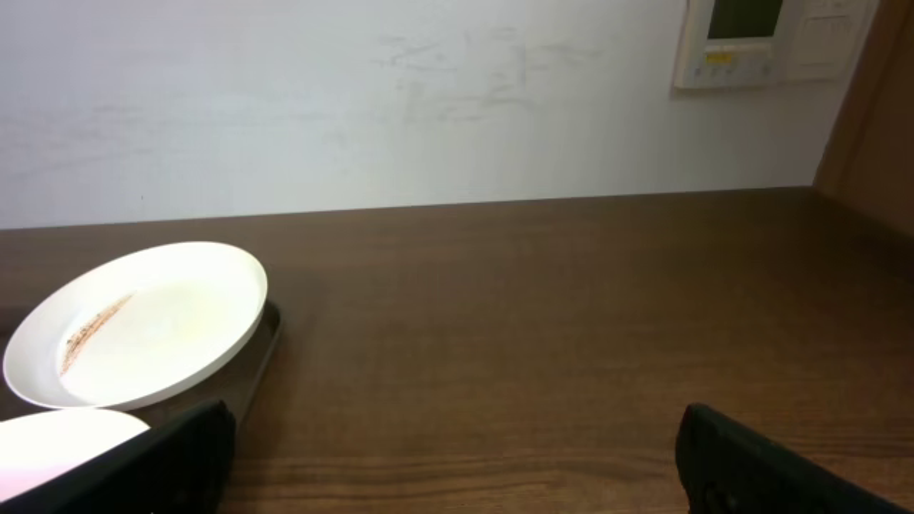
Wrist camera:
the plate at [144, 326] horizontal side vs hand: left
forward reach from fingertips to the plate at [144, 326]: 0.26 m
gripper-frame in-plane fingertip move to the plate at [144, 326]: left: 0.27 m; down: 0.15 m
